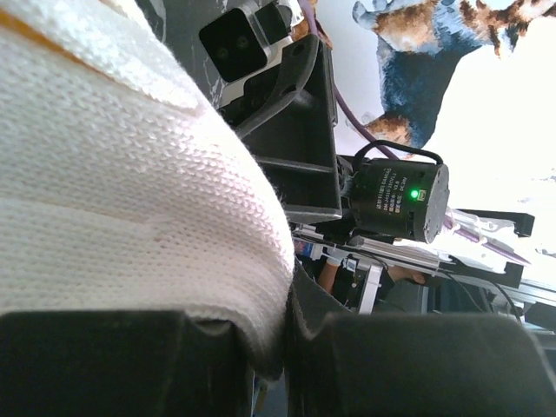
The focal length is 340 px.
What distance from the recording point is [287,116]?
0.577ft

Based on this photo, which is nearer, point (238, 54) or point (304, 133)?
point (304, 133)

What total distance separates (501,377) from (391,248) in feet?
2.501

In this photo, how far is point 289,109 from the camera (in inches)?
6.84

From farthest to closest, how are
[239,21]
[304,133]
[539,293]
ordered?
[539,293]
[239,21]
[304,133]

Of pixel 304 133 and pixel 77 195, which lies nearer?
pixel 77 195

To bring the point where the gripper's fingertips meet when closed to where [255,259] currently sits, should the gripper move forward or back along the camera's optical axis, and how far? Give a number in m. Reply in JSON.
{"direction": "back", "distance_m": 0.068}

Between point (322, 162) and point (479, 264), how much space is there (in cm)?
34.3

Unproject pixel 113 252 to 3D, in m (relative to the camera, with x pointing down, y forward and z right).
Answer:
(0.008, 0.066, -0.031)

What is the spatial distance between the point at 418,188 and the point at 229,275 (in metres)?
0.182

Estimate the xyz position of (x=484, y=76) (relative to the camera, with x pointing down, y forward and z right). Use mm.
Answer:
(-241, 597, 378)

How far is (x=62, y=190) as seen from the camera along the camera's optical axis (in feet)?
0.198

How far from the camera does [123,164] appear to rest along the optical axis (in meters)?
0.063

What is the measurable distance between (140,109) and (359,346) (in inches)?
2.15

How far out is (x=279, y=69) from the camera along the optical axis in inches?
8.11

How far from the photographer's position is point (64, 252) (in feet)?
0.205

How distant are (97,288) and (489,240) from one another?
437 millimetres

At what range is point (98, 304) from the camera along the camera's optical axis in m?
0.067

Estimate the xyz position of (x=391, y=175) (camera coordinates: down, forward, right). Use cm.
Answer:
(-2.5, 23.5, 8.3)

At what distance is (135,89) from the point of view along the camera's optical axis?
0.203ft

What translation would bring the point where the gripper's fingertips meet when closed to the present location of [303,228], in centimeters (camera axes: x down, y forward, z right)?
(2.1, 63.0, 7.4)

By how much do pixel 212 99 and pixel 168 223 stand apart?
33.9cm

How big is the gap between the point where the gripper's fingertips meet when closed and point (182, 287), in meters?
0.081

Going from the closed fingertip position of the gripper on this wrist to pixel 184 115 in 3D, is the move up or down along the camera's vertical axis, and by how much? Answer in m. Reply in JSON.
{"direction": "up", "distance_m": 0.038}

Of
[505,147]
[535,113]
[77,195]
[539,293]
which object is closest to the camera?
[77,195]

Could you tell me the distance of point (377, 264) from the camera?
80.3 centimetres

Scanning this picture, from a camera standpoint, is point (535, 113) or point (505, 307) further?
point (505, 307)
